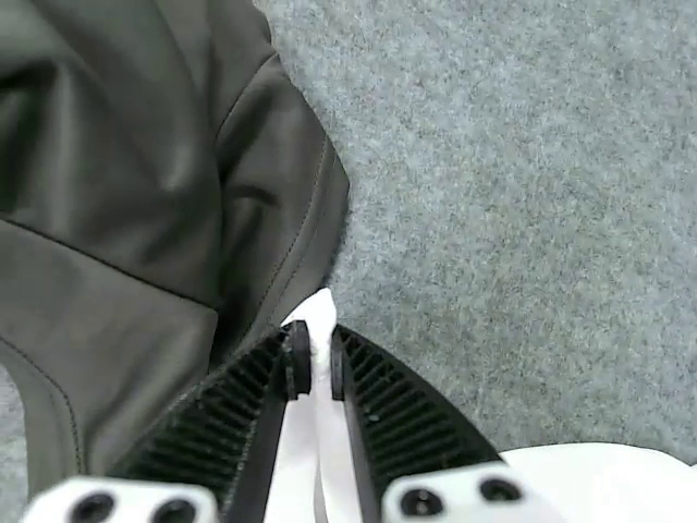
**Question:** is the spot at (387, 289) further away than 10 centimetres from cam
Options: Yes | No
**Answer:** Yes

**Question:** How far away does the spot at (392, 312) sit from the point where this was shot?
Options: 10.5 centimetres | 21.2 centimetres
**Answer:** 21.2 centimetres

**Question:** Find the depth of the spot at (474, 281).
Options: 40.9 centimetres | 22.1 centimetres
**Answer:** 22.1 centimetres

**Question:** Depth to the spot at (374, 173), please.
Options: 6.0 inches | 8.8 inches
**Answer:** 8.8 inches

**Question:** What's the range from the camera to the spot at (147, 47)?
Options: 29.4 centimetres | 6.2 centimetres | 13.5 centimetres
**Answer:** 13.5 centimetres

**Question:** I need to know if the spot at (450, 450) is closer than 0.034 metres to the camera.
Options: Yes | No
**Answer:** No

